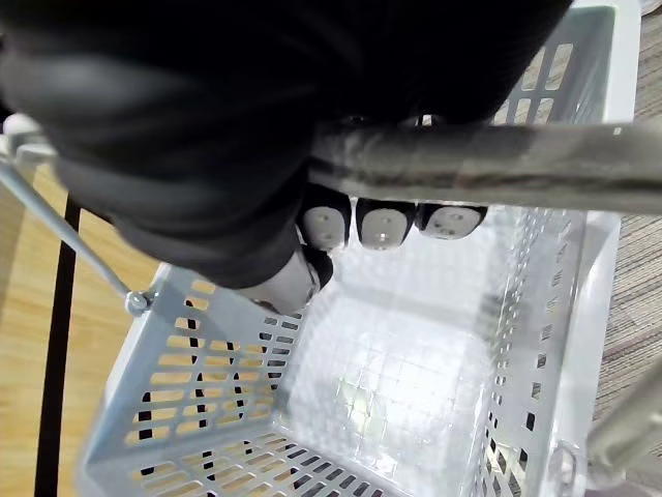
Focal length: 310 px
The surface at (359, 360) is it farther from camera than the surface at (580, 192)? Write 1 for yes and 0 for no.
1
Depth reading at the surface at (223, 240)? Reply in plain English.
It's 6.5 cm away.
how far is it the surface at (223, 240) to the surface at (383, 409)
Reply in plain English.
It's about 31.5 cm.
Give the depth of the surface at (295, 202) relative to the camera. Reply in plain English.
The surface at (295, 202) sits about 7.1 cm away.
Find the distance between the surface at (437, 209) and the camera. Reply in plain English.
Roughly 9.2 cm.
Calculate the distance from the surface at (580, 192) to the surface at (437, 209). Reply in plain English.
Around 4.2 cm, point to point.
